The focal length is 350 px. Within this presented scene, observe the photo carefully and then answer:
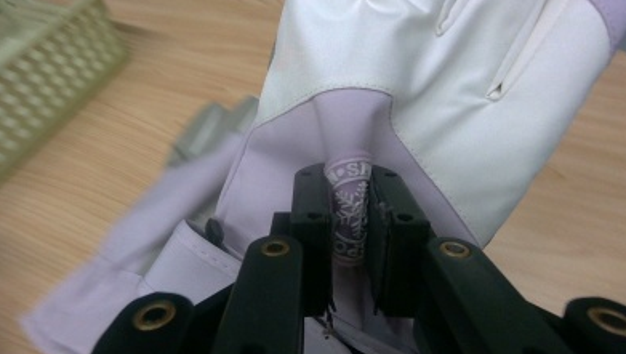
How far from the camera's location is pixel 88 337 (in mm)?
237

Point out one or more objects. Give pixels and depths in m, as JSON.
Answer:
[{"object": "green plastic lattice basket", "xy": [28, 76], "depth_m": 0.317}]

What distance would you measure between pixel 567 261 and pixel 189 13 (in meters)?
0.50

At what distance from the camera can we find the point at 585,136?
1.019 ft

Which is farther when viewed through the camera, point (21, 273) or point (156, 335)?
point (21, 273)

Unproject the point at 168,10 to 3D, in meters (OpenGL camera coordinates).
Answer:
(-0.197, 0.228, -0.473)

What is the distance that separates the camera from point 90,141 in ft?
1.14

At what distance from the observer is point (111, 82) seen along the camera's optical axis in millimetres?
397

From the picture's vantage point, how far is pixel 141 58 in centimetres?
41.8

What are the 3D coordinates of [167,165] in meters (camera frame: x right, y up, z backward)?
(-0.136, 0.010, -0.323)

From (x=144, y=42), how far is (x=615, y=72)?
527 millimetres

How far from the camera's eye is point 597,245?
0.26 meters

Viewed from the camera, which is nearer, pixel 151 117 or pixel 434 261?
pixel 434 261

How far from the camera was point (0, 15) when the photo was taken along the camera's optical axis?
0.44m

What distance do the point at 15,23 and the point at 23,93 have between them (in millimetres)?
220

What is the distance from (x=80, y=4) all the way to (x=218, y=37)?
14.4 centimetres

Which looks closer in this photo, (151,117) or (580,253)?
(580,253)

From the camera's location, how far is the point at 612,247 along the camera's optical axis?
0.835ft
